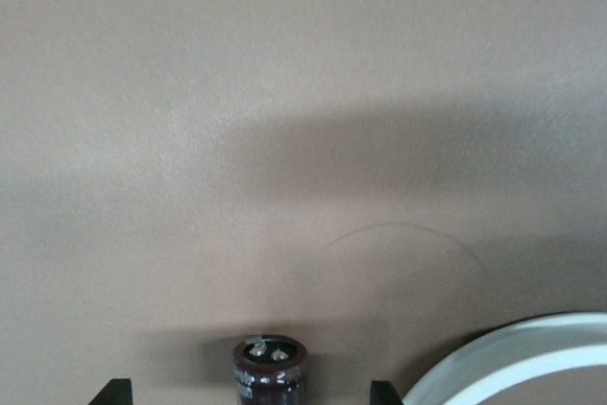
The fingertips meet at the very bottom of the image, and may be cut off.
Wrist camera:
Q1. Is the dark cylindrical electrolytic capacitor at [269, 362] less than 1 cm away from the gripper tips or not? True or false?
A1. false

